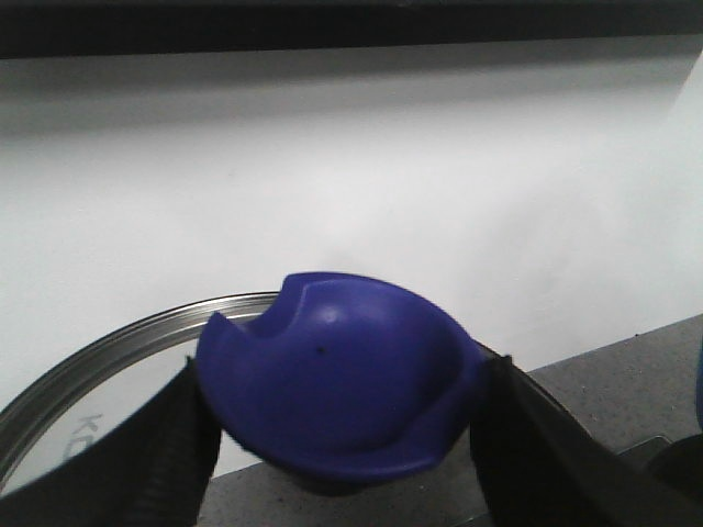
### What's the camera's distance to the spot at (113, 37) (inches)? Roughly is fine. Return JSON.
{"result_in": 8}

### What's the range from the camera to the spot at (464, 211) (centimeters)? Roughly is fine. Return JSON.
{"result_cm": 38}

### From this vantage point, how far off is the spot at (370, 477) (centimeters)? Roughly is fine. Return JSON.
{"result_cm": 8}

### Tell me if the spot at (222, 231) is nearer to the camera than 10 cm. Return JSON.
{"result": false}

